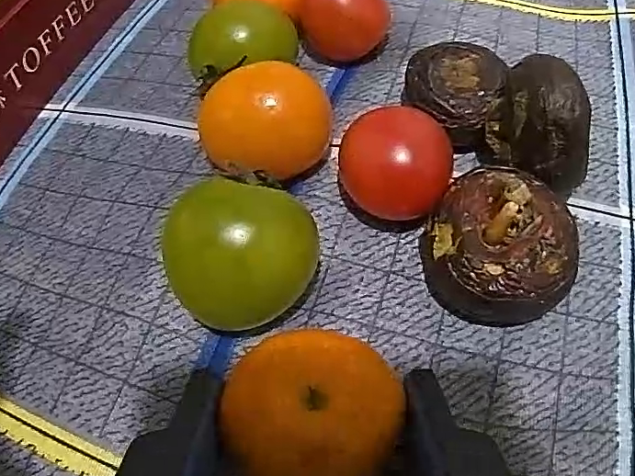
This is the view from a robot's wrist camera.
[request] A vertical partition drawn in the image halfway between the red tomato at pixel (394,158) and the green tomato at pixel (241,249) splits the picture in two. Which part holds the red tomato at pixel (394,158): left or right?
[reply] Right.
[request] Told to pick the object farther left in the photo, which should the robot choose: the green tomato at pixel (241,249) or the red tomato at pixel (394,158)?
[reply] The green tomato.
